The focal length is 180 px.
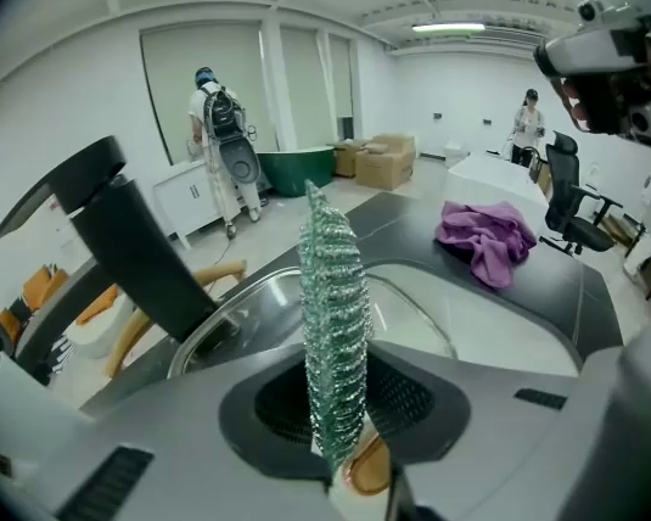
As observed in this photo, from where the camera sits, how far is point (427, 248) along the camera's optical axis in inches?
9.15

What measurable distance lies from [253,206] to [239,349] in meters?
2.032

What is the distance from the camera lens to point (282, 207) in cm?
218.9

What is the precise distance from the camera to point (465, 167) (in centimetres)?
123.1

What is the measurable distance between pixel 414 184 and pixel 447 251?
2.745 meters

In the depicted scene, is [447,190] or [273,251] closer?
[447,190]

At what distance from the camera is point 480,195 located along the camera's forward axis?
3.242 ft

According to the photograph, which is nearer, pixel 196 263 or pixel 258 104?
pixel 196 263

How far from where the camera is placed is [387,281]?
0.666 ft

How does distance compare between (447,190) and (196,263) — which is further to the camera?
(196,263)

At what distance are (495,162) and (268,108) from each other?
3.015 m

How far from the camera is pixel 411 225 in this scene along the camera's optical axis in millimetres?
275

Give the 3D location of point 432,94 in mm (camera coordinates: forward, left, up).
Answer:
(2651, -2216, 3508)

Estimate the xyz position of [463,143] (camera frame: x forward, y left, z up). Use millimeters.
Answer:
(2860, -2890, 2479)

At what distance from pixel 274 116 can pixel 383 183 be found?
1.872 m

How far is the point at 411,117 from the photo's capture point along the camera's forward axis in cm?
326.6

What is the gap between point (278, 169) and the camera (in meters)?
2.084

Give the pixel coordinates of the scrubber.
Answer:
[334, 313]
